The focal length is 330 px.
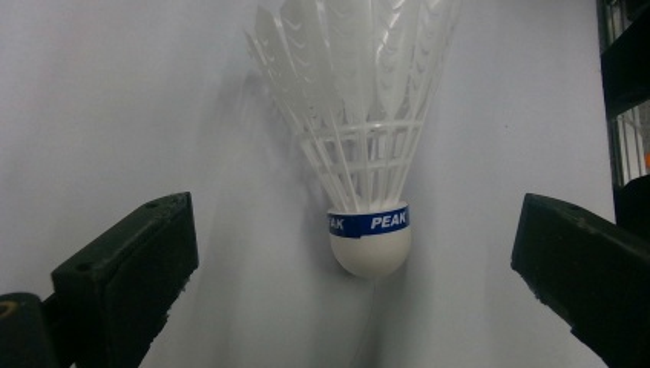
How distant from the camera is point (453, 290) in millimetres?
122

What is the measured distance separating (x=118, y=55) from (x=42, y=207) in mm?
59

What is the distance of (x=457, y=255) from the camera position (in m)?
0.12

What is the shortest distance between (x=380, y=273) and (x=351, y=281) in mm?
19

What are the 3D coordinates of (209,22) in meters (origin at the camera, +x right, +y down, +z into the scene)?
(-0.045, -0.064, 0.130)

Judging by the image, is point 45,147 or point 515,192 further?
point 515,192

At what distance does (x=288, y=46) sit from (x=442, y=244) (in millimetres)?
88

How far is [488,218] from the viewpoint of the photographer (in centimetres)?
13.1

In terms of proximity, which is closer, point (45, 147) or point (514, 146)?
point (45, 147)

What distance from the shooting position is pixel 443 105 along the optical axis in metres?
0.14

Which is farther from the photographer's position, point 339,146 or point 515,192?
point 515,192

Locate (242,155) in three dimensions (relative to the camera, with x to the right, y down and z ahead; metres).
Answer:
(-0.030, -0.010, 0.121)

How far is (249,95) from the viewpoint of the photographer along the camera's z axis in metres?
0.13

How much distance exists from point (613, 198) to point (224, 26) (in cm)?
17.9

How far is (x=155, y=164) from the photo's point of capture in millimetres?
115

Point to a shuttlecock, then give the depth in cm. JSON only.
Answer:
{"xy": [368, 154], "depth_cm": 9.0}

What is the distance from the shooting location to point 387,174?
0.306 feet

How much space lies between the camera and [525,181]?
0.14 meters
